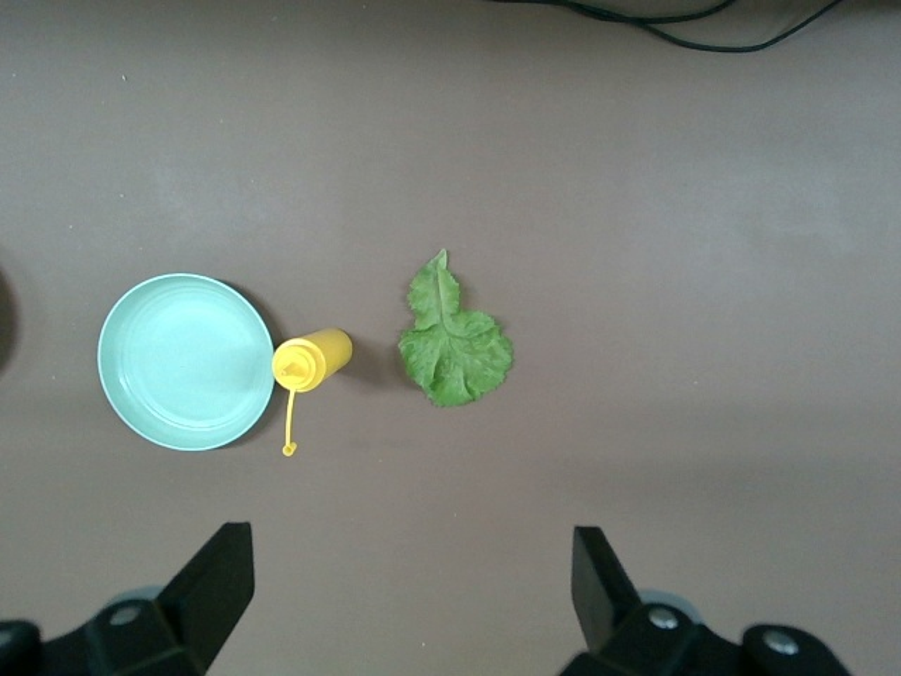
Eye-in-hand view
**A pointer held at the lettuce leaf @ 455,351 should indicate the yellow squeeze bottle @ 304,359. Which way in the image does it aim horizontally, left or right?**
left

**To carry the yellow squeeze bottle @ 304,359 over to the lettuce leaf @ 455,351, should the arm head toward the left side of the frame?**
no

